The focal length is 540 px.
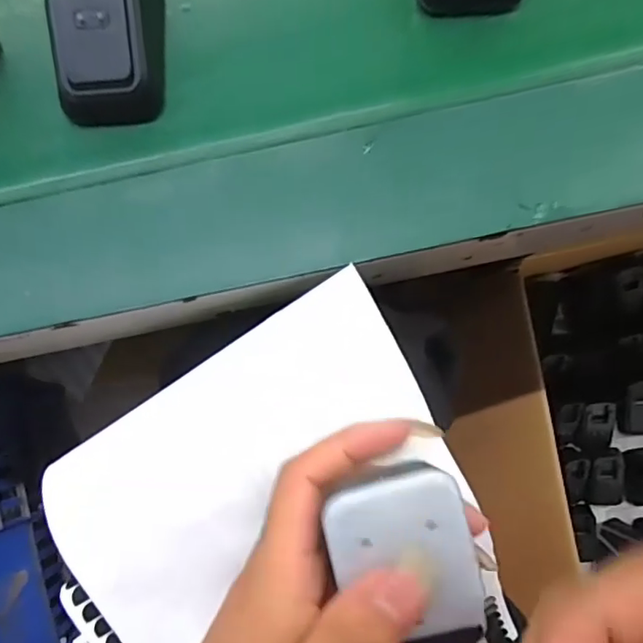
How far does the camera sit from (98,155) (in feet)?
0.777

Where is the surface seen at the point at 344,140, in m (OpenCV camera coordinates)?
(0.005, -0.066, 0.234)

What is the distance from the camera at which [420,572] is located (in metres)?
0.160

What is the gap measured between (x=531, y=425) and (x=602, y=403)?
145 millimetres

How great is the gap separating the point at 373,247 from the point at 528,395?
40.9 centimetres

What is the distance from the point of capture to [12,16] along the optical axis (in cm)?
23.6

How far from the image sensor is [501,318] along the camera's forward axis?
0.595m

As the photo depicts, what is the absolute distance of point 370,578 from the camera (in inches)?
6.25

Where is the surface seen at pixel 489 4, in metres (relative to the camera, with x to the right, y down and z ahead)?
(0.060, -0.117, 0.254)

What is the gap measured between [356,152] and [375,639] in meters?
0.179

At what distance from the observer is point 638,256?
731 mm

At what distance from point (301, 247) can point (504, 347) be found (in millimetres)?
414

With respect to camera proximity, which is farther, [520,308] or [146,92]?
[520,308]

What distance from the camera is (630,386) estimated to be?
2.197 feet

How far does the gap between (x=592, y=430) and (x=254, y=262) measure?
583 mm

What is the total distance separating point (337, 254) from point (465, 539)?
11.7cm

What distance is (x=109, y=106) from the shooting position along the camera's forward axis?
0.222m

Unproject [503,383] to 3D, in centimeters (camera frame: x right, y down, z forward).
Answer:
(17.8, 7.3, 58.8)

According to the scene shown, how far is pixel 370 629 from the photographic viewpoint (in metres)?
0.152
